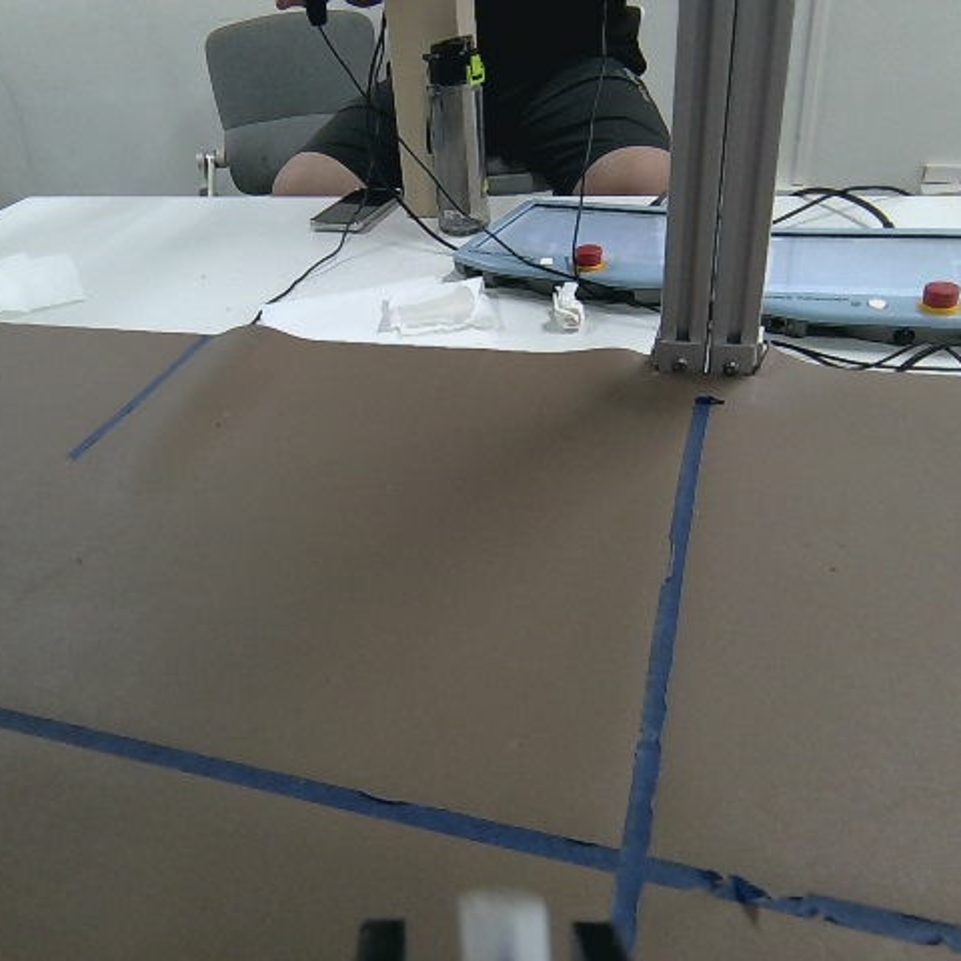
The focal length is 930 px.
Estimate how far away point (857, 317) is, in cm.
84.0
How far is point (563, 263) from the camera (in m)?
1.018
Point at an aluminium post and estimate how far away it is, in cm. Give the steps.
Location: (713, 181)
Opposite edges: (671, 181), (775, 190)
Apparent size = √((775 - 671)² + (190 - 181)²) = 104 px
Actual size ≈ 5.9 cm
Depth = focal length · actual size / apparent size = 930 · 5.9 / 104 = 52.8 cm
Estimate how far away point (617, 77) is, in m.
1.463
